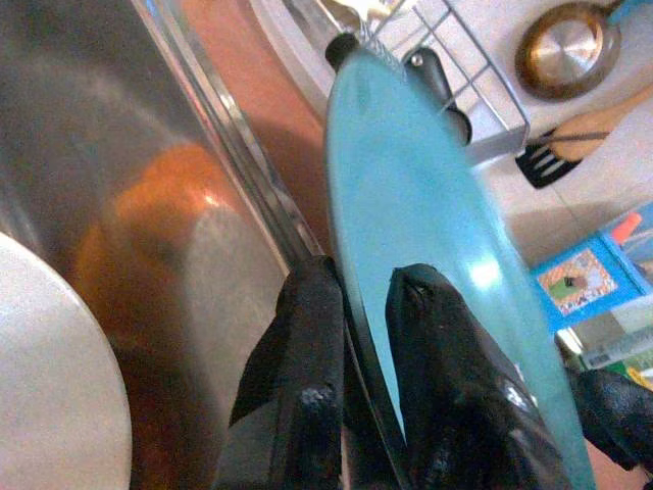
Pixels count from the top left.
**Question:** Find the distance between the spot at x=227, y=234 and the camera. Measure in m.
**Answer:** 0.177 metres.

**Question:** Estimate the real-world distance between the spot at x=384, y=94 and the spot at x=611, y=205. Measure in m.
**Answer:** 0.612 metres.

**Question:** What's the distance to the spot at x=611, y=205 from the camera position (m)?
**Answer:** 0.634 metres.

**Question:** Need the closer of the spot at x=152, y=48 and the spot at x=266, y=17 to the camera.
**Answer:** The spot at x=152, y=48.

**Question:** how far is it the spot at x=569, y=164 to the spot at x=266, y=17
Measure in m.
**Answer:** 0.540 metres.

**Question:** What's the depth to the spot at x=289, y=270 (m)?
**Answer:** 0.167 metres.

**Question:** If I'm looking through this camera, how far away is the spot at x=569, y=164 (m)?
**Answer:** 0.644 metres.

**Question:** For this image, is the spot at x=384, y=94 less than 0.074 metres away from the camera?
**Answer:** No.

